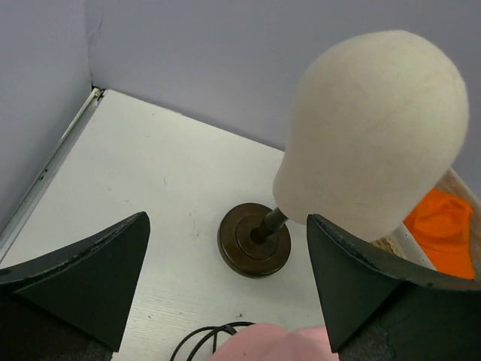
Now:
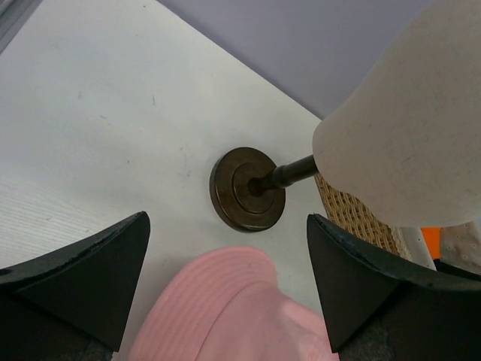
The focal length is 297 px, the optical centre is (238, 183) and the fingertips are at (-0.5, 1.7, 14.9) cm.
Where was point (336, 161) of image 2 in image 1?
[287, 200]
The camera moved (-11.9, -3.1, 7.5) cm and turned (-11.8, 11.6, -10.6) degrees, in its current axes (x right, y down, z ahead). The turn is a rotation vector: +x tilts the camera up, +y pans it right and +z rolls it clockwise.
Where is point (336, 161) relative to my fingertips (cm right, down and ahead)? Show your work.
Match in image 1: (287, 200)
Lens distortion: small
Without the rotation = (287, 200) rotated by (11.8, -11.6, 10.6) degrees = (228, 142)
Parallax in x = 228 - 336 = -108 px
Pixels from centre = 228 - 238 = -10 px
Depth = (focal length * move right - pixels from centre * move ahead) / parallax = (297 * (-11.9) - (-10) * 7.5) / (-108) = (-3534.3 - (-75)) / (-108) = -3459.3 / (-108) = 32.0 cm
Right of the camera = (x - centre x) * depth / focal length = (336 - 238) * 32.0 / 297 = 10.6 cm
Down from the camera = (y - centre y) * depth / focal length = (161 - 183) * 32.0 / 297 = -2.4 cm
Offset = (right, down, depth) - fingertips = (10.6, -2.4, 32.0) - (-0.5, 1.7, 14.9) = (11.1, -4.1, 17.1) cm
If I closed now, would that point be between the fingertips? no
